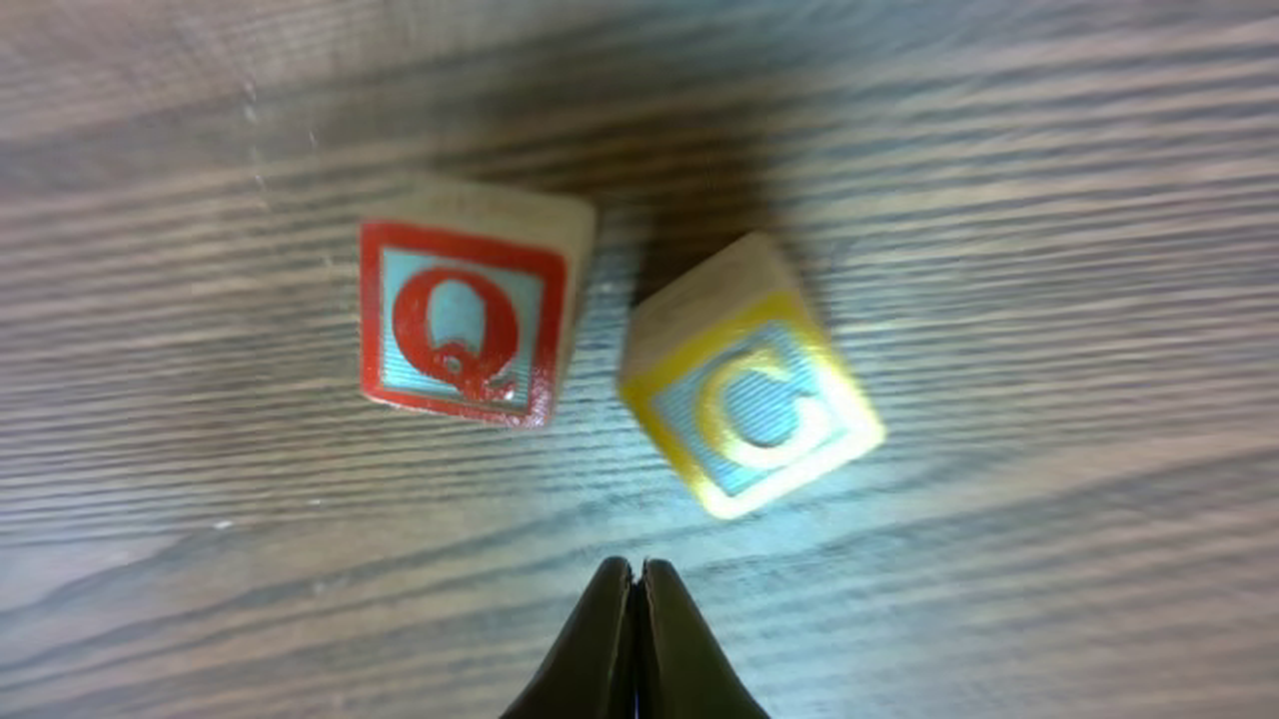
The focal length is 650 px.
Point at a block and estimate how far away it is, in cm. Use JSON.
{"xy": [744, 398], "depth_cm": 9.5}
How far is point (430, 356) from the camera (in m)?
0.10
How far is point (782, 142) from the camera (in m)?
0.11
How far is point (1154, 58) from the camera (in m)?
0.10
